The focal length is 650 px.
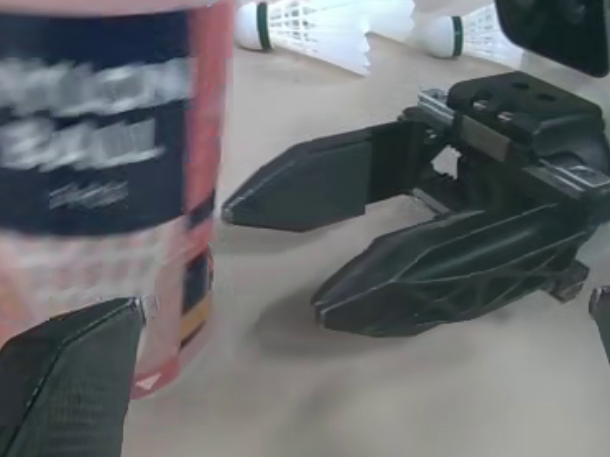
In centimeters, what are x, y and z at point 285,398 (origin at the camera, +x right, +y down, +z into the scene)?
(-0.5, 4.4, 16.6)

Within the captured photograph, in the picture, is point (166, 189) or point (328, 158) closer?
point (166, 189)

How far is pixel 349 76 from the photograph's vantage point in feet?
1.197

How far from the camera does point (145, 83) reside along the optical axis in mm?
110

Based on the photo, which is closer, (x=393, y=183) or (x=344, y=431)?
(x=344, y=431)

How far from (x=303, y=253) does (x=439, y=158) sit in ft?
0.198

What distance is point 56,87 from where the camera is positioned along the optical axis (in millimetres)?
104

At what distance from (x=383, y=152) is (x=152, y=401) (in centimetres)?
10.6

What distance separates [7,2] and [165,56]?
0.079ft

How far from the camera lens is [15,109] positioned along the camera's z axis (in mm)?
105

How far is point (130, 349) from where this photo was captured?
9.3 centimetres

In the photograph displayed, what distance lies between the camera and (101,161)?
0.371 feet

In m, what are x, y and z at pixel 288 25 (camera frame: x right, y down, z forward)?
(-0.008, -0.107, 0.355)

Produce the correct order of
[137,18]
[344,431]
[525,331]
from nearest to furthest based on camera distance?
[137,18], [344,431], [525,331]

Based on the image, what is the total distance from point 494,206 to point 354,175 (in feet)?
0.145

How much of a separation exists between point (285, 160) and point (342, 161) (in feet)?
0.062

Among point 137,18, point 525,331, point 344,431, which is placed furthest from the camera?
point 525,331

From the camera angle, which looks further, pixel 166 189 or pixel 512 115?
pixel 512 115

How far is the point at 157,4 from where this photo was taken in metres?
0.104

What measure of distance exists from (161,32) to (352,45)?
0.894 ft

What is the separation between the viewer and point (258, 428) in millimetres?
156

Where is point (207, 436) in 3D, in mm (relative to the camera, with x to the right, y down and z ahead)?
(-23, 49, 150)

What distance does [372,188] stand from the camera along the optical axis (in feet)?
0.700
